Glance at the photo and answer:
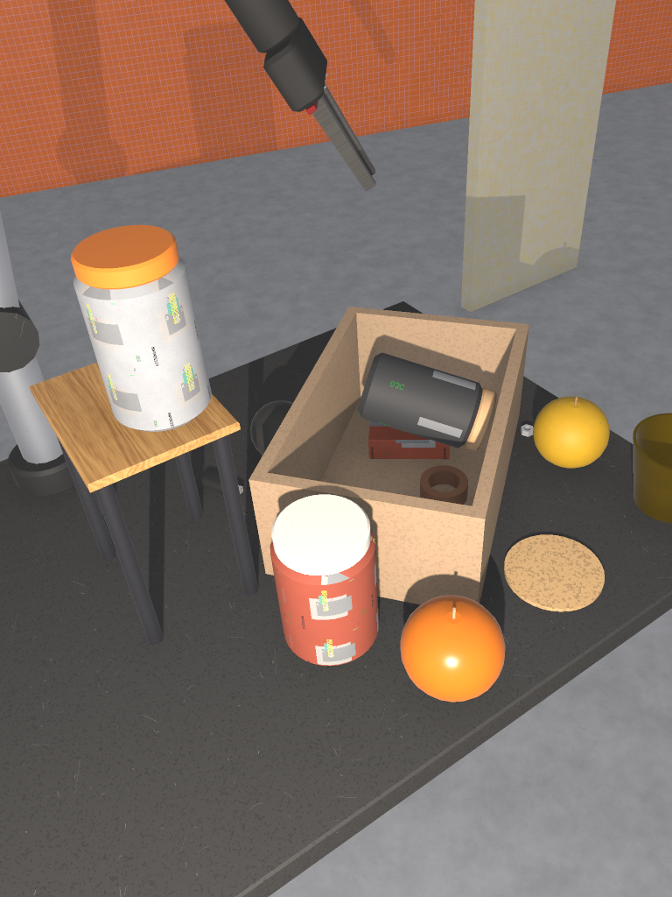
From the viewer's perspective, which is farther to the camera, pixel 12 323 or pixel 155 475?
pixel 155 475

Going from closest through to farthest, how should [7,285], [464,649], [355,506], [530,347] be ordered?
1. [464,649]
2. [355,506]
3. [7,285]
4. [530,347]

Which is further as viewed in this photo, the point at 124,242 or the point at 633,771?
the point at 633,771

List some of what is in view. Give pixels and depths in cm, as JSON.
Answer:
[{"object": "coaster", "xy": [554, 573], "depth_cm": 70.7}]

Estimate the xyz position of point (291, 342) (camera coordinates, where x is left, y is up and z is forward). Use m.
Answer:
(0.133, 0.318, 2.330)

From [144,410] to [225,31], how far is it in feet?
10.712

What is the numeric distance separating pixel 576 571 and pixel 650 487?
0.111 m

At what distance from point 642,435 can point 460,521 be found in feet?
0.851

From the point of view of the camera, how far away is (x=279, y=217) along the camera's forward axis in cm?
305.5

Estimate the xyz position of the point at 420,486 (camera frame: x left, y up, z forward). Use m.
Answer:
(-0.086, -0.039, 0.786)

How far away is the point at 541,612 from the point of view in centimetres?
67.9

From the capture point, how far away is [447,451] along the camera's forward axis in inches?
32.76

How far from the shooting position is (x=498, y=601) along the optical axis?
0.691 meters

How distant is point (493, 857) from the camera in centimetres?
116.6

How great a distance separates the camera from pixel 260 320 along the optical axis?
2446 mm

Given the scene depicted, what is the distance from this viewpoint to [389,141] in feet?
12.019

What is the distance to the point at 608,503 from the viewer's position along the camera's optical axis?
777 millimetres

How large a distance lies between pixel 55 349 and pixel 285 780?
81.42 inches
